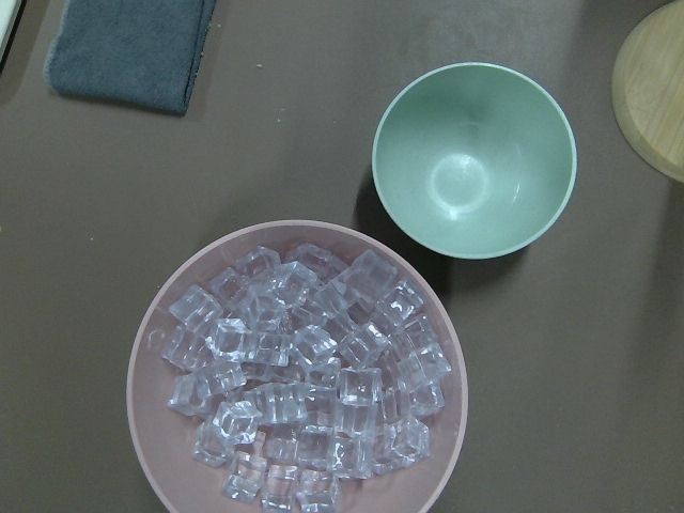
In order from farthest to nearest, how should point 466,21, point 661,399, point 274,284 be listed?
1. point 466,21
2. point 661,399
3. point 274,284

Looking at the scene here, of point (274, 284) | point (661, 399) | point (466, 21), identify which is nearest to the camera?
point (274, 284)

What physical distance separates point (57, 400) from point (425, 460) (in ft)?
0.961

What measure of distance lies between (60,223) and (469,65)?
0.344m

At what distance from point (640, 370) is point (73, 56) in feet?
1.674

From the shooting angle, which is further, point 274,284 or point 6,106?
point 6,106

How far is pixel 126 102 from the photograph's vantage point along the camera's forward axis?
41.4cm

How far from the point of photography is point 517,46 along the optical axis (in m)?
0.394

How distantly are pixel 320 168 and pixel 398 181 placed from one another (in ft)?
0.225

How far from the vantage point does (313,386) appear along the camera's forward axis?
32.9 centimetres

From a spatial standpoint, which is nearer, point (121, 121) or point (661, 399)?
point (661, 399)

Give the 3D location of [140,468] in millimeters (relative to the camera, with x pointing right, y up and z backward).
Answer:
(-157, -166, -382)

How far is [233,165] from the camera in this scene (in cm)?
40.2

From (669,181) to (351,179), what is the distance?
0.796 feet

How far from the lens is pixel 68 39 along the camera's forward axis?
412 mm

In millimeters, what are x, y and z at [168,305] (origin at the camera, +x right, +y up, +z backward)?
(-108, -31, -305)

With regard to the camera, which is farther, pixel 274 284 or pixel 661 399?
pixel 661 399

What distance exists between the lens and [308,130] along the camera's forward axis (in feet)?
1.313

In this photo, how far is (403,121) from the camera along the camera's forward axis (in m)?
0.354

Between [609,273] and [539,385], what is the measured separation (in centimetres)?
10.0

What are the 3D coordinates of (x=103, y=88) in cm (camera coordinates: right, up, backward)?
(-19.7, 13.7, -40.5)

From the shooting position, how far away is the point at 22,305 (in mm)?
404

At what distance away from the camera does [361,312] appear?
1.044ft
